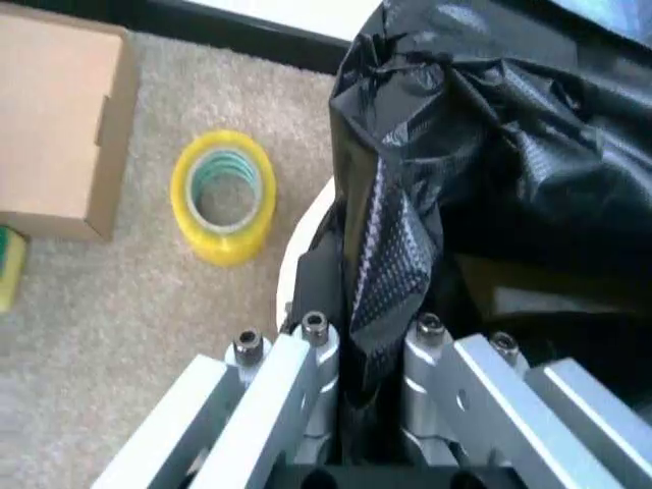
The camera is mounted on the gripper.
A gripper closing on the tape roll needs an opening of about 118 millimetres.
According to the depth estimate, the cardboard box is 377 millimetres from the camera.
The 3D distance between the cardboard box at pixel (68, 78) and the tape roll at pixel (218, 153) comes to 178 millimetres.
